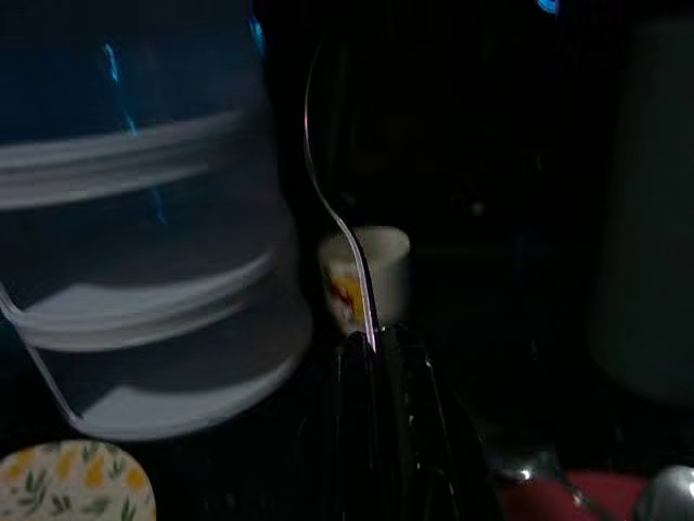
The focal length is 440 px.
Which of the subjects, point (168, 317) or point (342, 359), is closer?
point (342, 359)

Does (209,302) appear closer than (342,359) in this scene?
No

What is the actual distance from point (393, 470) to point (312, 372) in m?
0.310

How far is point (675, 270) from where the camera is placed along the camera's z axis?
0.872 feet

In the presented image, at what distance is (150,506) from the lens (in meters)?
0.233

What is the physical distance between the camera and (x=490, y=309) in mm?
422

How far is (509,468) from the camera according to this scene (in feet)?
0.841

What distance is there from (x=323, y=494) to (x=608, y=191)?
0.329m

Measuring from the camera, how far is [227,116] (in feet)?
0.871

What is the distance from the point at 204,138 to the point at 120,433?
0.696 ft

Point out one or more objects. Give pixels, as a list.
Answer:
- spoon (357, 253)

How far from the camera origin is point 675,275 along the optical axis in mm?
266

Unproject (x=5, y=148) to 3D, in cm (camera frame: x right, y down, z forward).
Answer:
(-17.3, -5.6, 21.9)

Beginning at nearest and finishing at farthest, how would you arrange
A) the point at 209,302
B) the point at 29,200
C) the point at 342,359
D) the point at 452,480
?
the point at 452,480 → the point at 342,359 → the point at 29,200 → the point at 209,302

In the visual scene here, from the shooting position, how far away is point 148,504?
0.767 feet

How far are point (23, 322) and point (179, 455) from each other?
0.132 m

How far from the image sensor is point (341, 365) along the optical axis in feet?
0.282

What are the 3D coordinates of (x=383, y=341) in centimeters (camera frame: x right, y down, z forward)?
(0.7, 1.8, 9.4)
